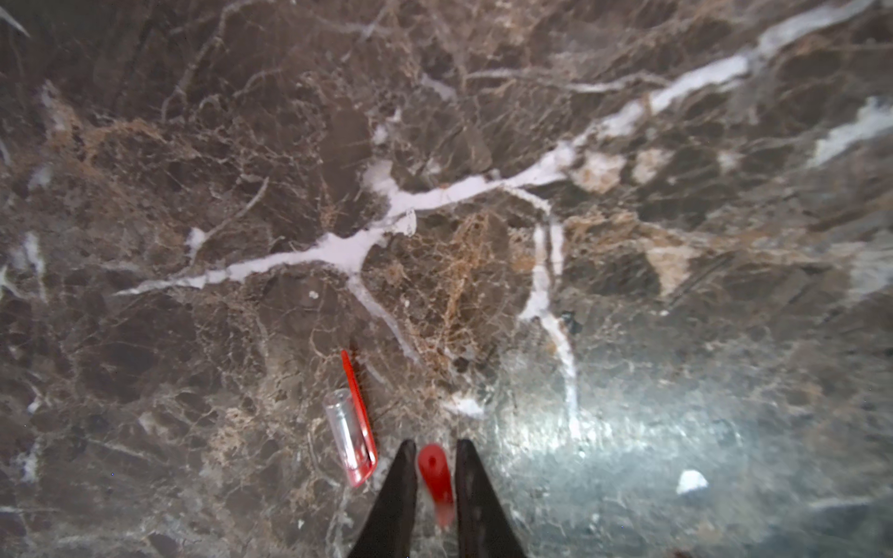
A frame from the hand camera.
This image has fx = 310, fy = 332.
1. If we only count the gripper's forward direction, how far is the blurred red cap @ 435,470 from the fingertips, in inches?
0.6 inches
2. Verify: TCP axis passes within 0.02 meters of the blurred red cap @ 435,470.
no
